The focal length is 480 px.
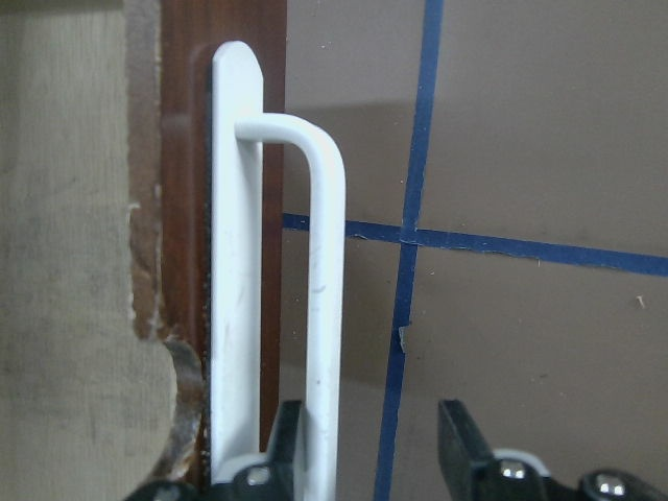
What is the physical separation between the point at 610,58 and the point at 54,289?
28.4 centimetres

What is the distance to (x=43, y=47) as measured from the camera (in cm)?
20.1

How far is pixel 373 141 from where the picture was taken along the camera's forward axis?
0.935 feet

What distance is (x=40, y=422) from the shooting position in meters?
0.221

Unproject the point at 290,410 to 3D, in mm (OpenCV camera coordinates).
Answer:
(-14, 48, 147)

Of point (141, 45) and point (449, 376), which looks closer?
point (141, 45)

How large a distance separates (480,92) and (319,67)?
0.096 meters

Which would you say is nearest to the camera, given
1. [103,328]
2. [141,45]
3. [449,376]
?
[141,45]

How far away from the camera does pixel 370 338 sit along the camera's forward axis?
0.295 meters

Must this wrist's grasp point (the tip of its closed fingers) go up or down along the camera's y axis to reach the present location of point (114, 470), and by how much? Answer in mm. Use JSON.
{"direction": "down", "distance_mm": 38}

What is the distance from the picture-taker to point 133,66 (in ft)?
0.366

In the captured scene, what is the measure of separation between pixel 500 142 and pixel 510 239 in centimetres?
5.3

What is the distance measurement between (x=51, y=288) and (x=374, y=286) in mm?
168

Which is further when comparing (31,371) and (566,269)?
(566,269)

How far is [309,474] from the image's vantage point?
0.145 meters

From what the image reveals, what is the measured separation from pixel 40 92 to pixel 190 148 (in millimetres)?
126

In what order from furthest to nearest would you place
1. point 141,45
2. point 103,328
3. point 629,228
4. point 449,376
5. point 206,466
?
1. point 449,376
2. point 629,228
3. point 103,328
4. point 206,466
5. point 141,45

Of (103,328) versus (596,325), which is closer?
(103,328)

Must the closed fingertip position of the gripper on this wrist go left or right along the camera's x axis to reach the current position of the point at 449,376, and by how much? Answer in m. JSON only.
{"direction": "right", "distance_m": 0.053}

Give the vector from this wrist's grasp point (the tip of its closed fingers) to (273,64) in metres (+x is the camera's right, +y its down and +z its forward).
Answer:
(-0.033, -0.120, 0.000)

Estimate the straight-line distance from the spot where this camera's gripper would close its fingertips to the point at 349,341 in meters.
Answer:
0.139

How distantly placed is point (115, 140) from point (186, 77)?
9.1cm

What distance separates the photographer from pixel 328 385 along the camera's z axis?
5.54 inches

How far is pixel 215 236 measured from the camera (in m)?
0.133

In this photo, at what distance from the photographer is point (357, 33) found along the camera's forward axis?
0.930 ft

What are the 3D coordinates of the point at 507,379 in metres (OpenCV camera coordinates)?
(0.096, 0.070, 0.269)

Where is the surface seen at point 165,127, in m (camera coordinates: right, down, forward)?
(-0.040, -0.029, 0.114)
